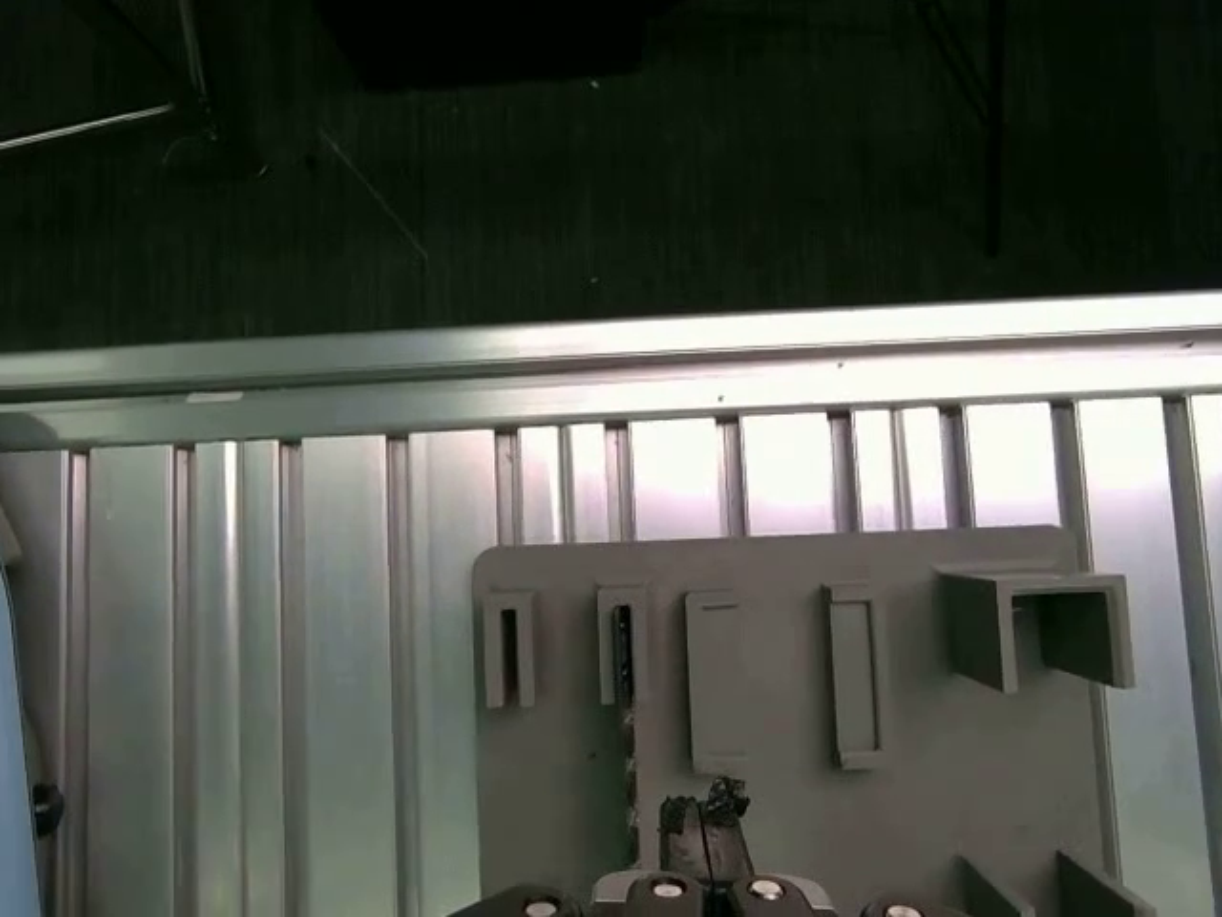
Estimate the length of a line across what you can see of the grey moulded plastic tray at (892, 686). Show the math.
Physical size ≈ 20.9 cm
Edges: (479, 736), (1092, 721)
Size in pixels = √((1092 − 479)² + (736 − 721)²) = 613 px
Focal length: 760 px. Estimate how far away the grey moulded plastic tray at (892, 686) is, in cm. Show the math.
Distance = focal length × physical size ÷ size in pixels = 760 × 20.9 ÷ 613 = 25.9 cm
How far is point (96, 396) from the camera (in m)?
0.267
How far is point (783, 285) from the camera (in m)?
1.044
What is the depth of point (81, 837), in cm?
26.1
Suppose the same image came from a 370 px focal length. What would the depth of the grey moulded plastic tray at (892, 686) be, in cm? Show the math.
Distance = focal length × physical size ÷ size in pixels = 370 × 20.9 ÷ 613 = 12.6 cm
